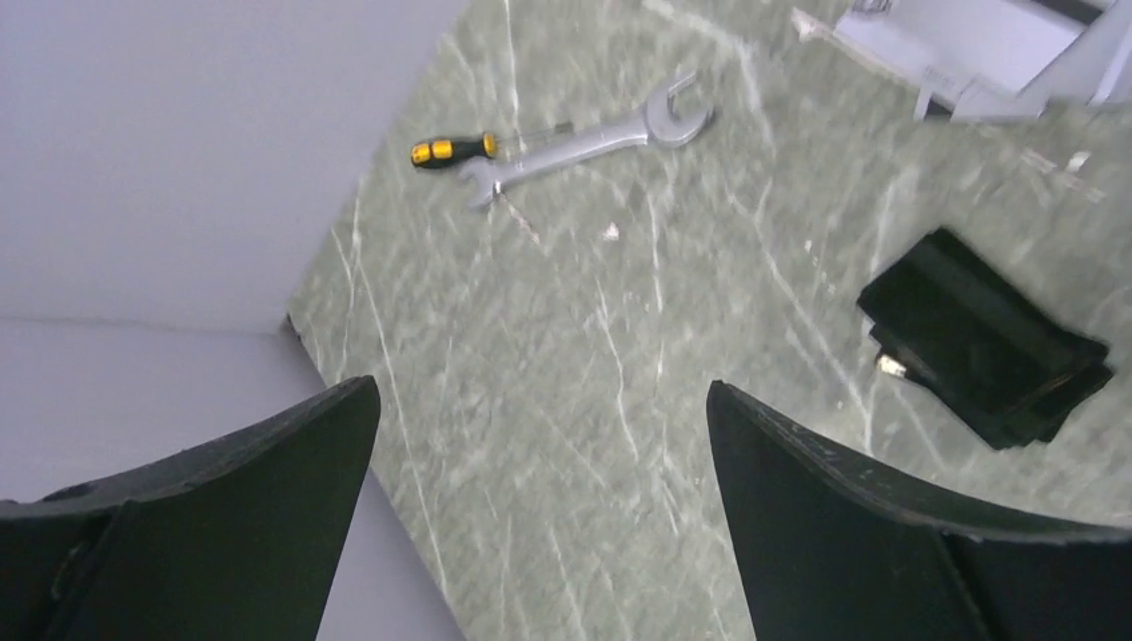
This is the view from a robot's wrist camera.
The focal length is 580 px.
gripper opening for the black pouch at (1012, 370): 6.3 cm
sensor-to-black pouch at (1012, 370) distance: 27.9 cm
